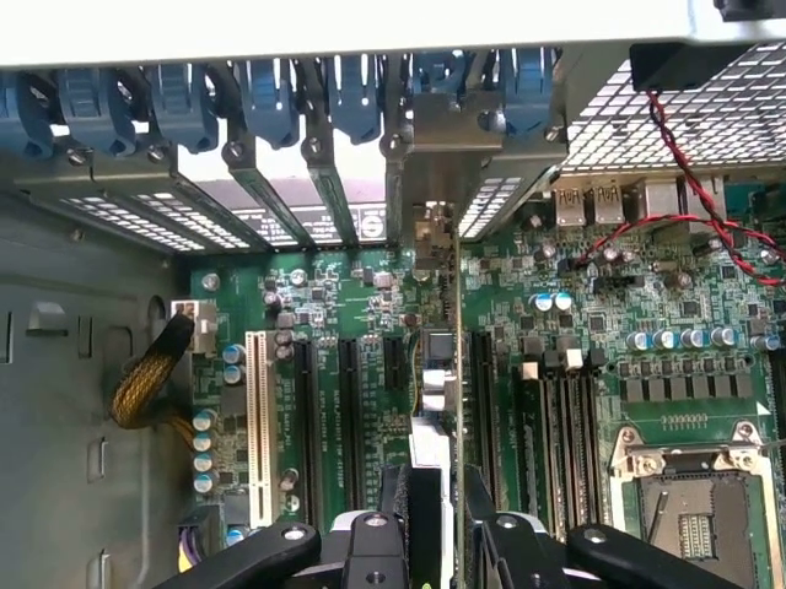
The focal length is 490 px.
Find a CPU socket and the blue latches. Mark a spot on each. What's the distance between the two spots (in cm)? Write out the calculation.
CPU socket: at (695, 517), depth ~ 22.2 cm
Blue latches: at (264, 93), depth ~ 10.9 cm
Offset in the image plane ~ 22.5 cm
Depth offset = 22.2 - 10.9 = 11.3 cm
Total distance = sqrt(offset in the image plane**2 + depth offset**2) = sqrt(22.5**2 + 11.3**2) = 25.2 cm
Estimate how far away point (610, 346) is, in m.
0.230
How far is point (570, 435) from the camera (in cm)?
22.2
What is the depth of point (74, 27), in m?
0.082
